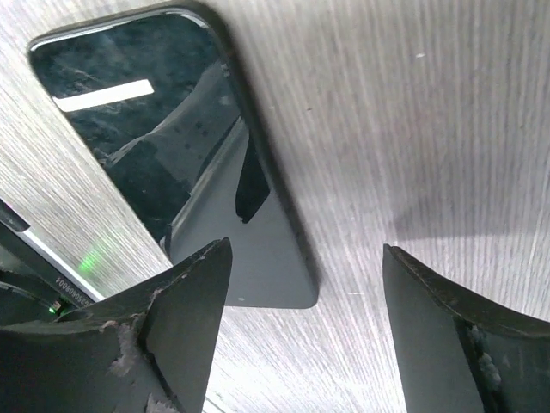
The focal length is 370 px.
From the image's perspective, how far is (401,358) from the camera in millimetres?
115

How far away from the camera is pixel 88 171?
17.6 centimetres

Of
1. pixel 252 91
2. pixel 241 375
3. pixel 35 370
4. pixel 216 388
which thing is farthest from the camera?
pixel 216 388

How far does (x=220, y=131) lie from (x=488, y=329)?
10.1cm

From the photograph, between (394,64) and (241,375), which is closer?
(394,64)

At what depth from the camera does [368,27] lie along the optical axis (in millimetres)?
98

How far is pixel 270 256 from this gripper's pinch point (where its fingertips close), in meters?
0.030

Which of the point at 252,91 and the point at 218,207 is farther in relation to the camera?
the point at 218,207

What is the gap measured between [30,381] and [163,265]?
0.170m

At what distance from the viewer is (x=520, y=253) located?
0.458 feet

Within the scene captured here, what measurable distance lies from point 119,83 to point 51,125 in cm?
5.3

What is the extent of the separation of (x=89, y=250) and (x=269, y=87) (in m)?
0.166

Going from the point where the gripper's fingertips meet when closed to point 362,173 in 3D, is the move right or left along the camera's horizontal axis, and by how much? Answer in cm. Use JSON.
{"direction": "right", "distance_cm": 2.0}

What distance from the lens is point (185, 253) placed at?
186 millimetres

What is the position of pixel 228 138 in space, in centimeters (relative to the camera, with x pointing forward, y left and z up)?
(13.1, 1.6, 2.4)

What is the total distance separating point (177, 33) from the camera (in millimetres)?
109

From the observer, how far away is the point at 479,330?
0.062 m

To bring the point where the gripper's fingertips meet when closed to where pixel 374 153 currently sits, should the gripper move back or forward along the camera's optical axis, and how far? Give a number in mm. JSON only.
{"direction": "back", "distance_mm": 22}

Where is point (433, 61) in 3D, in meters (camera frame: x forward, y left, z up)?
(0.099, -0.044, 0.040)

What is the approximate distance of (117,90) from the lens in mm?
129

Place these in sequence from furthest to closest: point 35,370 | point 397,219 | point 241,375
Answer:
point 241,375 > point 397,219 > point 35,370

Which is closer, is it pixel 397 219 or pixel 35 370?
pixel 35 370

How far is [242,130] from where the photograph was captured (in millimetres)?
128

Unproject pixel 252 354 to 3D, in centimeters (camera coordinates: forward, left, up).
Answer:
(28.3, 1.7, -11.2)

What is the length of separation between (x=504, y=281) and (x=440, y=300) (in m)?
0.094

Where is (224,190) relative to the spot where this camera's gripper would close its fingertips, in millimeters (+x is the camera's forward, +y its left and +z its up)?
(1, 32, 24)

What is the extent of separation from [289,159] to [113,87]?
0.208ft
